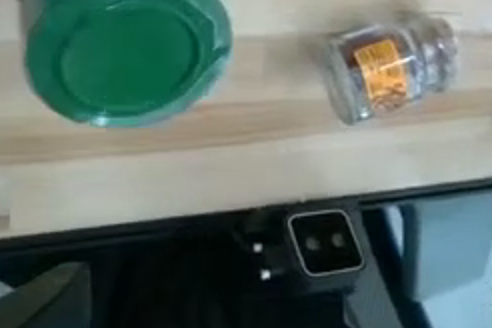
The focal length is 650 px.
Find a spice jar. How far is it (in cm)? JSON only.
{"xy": [391, 59], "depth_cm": 28.7}
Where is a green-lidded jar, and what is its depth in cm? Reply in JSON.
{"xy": [125, 17], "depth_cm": 12.9}
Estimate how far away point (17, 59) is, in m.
0.263
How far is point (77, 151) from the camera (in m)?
0.320
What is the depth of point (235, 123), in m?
0.338
